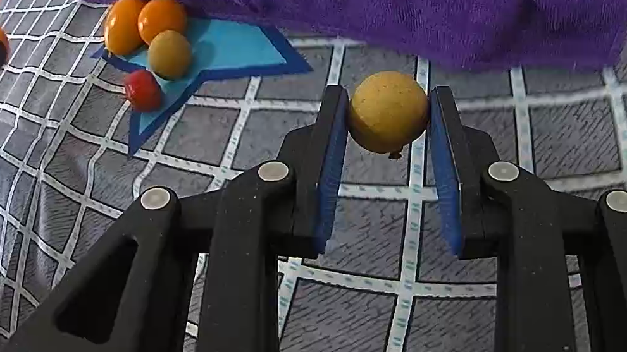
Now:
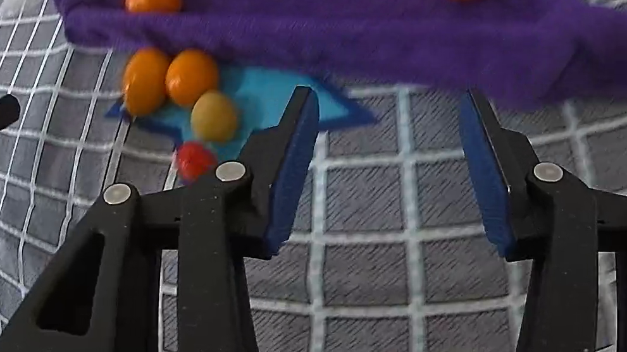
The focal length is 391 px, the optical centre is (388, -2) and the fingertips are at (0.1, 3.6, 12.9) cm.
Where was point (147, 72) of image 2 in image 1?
[125, 16]
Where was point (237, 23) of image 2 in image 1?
out of view
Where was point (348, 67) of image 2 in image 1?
[295, 17]
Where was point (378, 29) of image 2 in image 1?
out of view
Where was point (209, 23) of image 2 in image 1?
out of view
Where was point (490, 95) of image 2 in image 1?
[428, 51]
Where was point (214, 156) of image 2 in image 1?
[160, 87]
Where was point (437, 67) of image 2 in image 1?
[373, 16]
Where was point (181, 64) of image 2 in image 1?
[152, 7]
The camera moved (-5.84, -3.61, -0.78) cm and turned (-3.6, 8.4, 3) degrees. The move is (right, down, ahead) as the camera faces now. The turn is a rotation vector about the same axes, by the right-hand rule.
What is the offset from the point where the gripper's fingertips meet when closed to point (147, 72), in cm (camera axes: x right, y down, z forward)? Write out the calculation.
In image 1: (125, 16)
Lens distortion: too large to triangulate
Depth: about 19.3 cm
Right of the camera: about -14.0 cm
Down from the camera: about 4.3 cm
Offset = (right, down, depth) - fingertips = (-14.0, 4.3, 19.3) - (0.1, 3.6, 12.9) = (-14.1, 0.7, 6.4) cm
Between the fingers? no
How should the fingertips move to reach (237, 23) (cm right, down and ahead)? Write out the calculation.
In image 1: out of view, so can't triangulate
Depth: about 19.7 cm
Right of the camera: about -8.0 cm
Down from the camera: about 1.3 cm
Offset = (right, down, depth) - fingertips = (-8.0, 1.3, 19.7) - (0.1, 3.6, 12.9) = (-8.1, -2.3, 6.8) cm
Between the fingers? no
